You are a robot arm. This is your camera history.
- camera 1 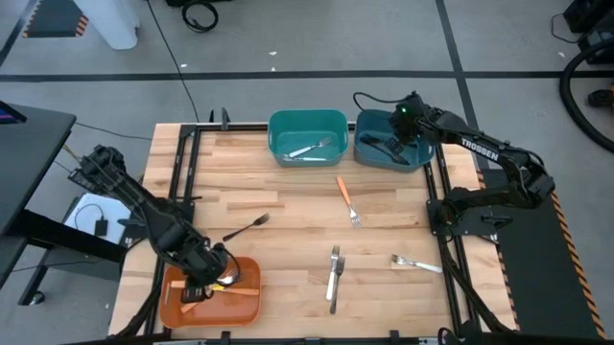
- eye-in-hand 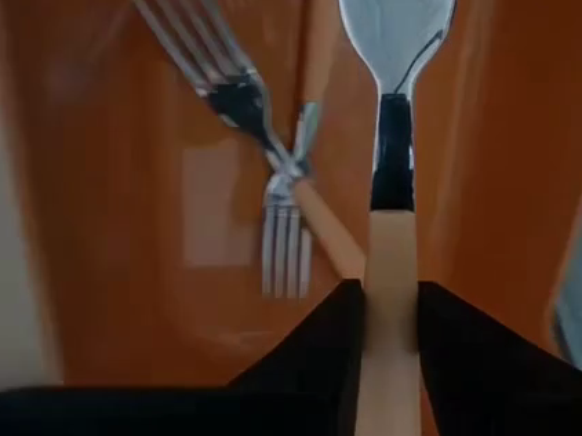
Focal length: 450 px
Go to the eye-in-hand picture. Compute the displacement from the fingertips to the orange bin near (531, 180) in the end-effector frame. right by 7.5 centimetres, up by 0.3 centimetres and forward by 11.3 centimetres
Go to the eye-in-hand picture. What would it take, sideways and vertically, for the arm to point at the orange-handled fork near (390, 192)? left by 0.2 centimetres and up by 2.8 centimetres
